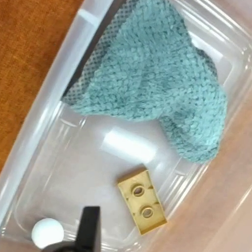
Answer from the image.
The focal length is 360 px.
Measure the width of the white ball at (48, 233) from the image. 1.5in
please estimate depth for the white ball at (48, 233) 16.4in
